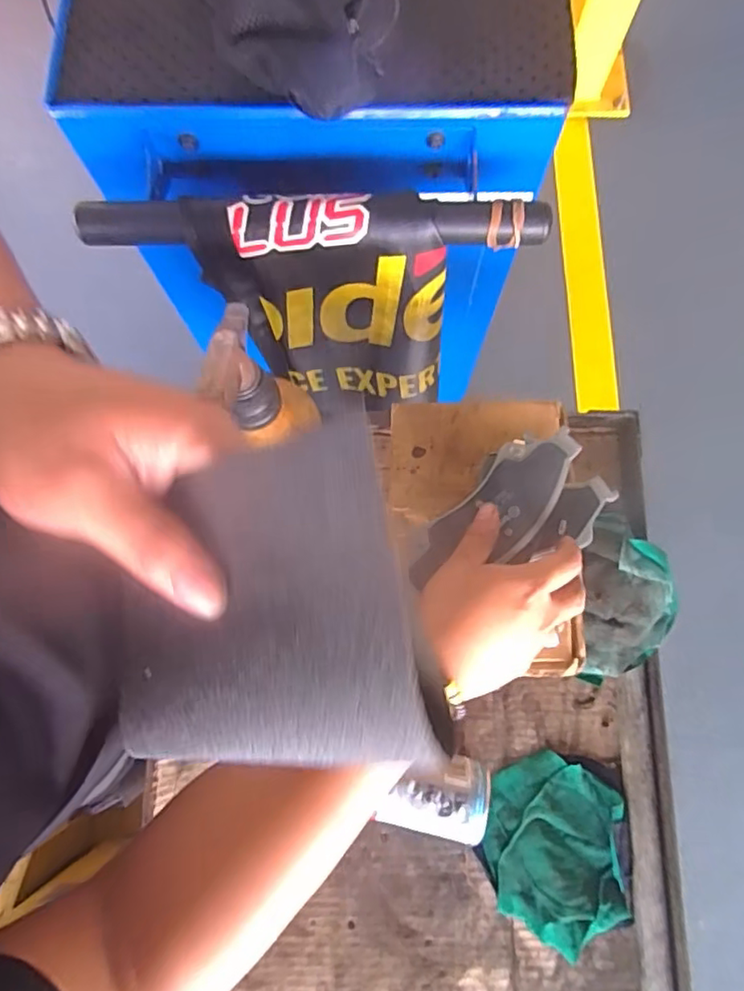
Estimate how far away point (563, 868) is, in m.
0.497
